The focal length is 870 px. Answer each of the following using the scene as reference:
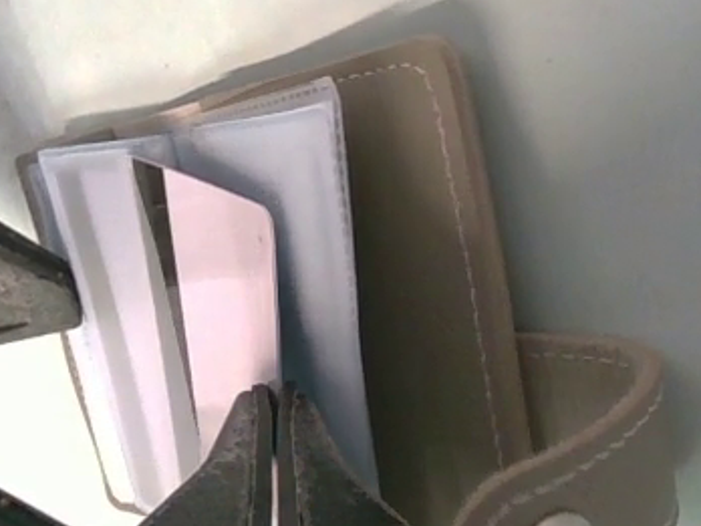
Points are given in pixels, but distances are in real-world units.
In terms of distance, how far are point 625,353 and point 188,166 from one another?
0.08 metres

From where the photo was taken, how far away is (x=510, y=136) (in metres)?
0.12

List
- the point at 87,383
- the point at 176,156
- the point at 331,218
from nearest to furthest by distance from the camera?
1. the point at 331,218
2. the point at 176,156
3. the point at 87,383

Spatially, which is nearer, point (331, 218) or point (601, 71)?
point (601, 71)

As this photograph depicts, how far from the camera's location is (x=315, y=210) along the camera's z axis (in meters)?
0.13

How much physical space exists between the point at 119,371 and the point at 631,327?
0.13 meters

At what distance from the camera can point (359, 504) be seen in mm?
92

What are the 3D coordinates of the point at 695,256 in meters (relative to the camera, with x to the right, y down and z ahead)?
(0.039, -0.001, 0.102)

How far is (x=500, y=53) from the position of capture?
0.11 metres

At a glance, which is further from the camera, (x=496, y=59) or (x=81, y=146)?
(x=81, y=146)

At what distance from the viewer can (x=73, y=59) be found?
0.19m

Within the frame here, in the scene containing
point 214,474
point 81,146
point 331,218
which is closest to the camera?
point 214,474

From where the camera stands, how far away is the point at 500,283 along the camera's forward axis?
0.386 feet

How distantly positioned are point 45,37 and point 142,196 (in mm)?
56

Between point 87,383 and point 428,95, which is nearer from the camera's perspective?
point 428,95

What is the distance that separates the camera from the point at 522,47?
0.360 ft

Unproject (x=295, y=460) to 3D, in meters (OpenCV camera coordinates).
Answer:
(-0.007, 0.025, 0.106)

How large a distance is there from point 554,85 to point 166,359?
0.357 feet

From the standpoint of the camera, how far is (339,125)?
125 mm

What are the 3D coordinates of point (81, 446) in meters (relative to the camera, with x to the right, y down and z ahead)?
(-0.091, 0.062, 0.284)

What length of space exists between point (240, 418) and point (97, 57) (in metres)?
0.10

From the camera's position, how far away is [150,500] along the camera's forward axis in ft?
0.71
